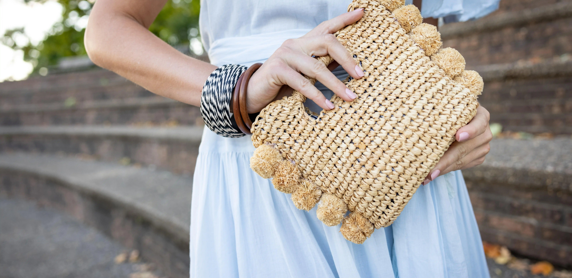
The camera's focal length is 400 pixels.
**Find the true width of the straw pom pom at (449, 61). Reply in plain English.**
Side to side, the width of the straw pom pom at (449, 61) is about 3.5 centimeters.

**how long is the brown wooden bangle at (244, 95) actually, not in the image
Reply in plain English.**
The real-world length of the brown wooden bangle at (244, 95) comes to approximately 7.3 centimeters.

**I'd like the real length of the black and white striped bracelet at (221, 100), please. Reply in plain English.**
The maximum extent of the black and white striped bracelet at (221, 100) is roughly 7.9 centimeters.

**How far away from the viewer does the brown wooden bangle at (244, 95) sit? Reply in plain English.**
The distance from the camera to the brown wooden bangle at (244, 95) is 44.2 centimeters.

